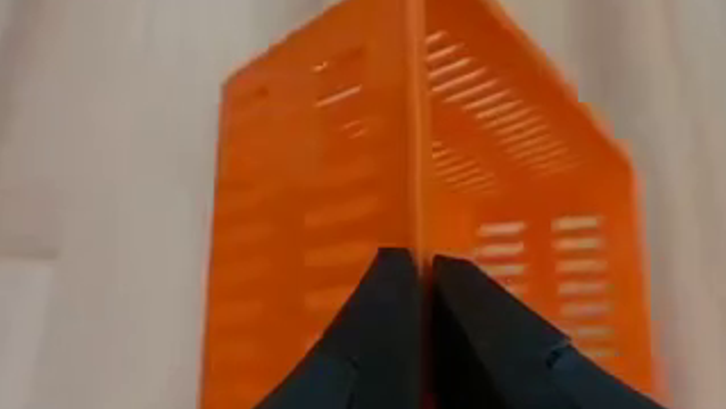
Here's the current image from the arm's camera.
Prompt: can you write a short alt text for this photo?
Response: a blurry close-up of a dark gripper at an orange plastic basket on a pale wooden surface.

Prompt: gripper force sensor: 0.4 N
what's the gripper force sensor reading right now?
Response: the gripper force sensor reads 0.4 N.

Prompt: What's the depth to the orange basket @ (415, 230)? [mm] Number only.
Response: 109

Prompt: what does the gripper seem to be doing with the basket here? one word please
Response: grasping

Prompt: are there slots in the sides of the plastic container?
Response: yes, its sides have rows of slots.

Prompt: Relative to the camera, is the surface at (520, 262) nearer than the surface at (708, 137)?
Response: yes

